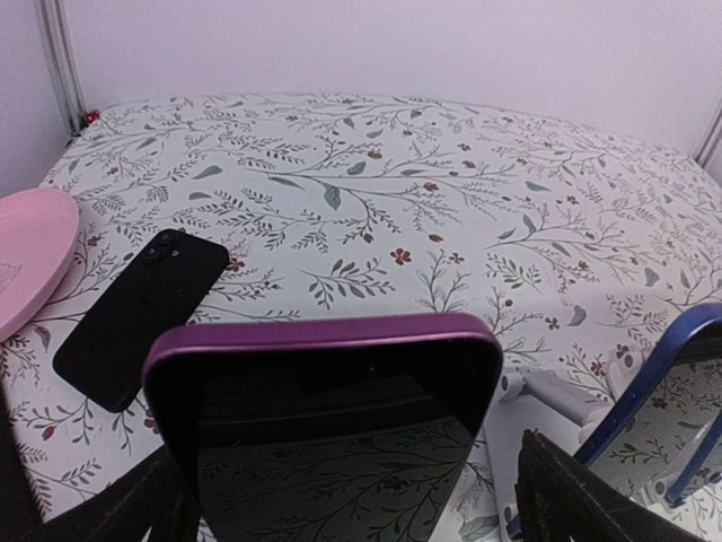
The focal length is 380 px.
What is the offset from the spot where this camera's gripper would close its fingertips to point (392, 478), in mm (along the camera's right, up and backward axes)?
(8, 0, 9)

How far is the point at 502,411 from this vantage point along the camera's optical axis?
0.214 meters

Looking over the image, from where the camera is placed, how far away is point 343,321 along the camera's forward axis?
0.064 metres

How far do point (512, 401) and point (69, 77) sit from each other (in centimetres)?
66.6

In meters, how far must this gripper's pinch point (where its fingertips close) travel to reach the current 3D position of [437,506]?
0.030

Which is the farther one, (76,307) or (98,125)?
(98,125)

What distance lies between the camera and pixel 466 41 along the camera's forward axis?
465 millimetres

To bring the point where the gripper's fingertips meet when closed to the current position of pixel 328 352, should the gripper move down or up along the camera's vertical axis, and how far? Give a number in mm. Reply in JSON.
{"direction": "up", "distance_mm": 37}

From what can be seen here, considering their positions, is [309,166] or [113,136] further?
[113,136]

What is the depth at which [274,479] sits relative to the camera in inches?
3.09

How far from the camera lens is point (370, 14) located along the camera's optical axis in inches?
17.11

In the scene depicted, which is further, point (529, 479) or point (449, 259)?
point (449, 259)

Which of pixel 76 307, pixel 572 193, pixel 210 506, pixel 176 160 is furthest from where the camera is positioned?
pixel 572 193

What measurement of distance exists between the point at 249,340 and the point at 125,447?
0.186 meters

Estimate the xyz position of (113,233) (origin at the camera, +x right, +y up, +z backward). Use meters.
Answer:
(-0.213, 0.028, -0.289)

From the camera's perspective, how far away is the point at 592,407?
0.148m

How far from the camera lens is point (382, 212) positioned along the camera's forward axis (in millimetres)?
334

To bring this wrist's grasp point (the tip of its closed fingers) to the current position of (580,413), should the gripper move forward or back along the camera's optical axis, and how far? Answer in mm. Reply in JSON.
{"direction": "forward", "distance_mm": 55}

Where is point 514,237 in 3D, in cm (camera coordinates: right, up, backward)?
(14.2, 2.5, -32.8)

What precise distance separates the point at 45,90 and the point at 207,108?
255 mm

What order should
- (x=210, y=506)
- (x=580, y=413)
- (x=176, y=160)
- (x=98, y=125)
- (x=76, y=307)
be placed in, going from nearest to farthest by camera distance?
(x=210, y=506)
(x=580, y=413)
(x=76, y=307)
(x=176, y=160)
(x=98, y=125)

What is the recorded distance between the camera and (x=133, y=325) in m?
0.225

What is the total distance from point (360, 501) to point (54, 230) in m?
0.335

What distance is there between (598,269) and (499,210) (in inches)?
4.43

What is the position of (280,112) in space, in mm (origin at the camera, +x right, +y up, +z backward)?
(-98, 194, -458)

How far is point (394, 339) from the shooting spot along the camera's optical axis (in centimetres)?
6.3

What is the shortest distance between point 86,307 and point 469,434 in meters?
0.274
